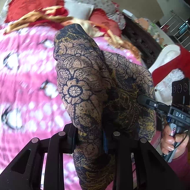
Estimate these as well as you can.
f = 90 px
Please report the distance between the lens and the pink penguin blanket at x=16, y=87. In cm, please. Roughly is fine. Its depth is about 15 centimetres.
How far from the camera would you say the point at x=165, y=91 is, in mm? About 593 millimetres.
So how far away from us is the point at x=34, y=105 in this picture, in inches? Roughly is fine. 6 inches from the camera.
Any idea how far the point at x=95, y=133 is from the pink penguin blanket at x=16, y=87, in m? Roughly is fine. Roughly 0.20 metres.
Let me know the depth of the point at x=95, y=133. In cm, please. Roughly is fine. About 9 centimetres.
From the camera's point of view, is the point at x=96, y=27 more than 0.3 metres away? Yes.
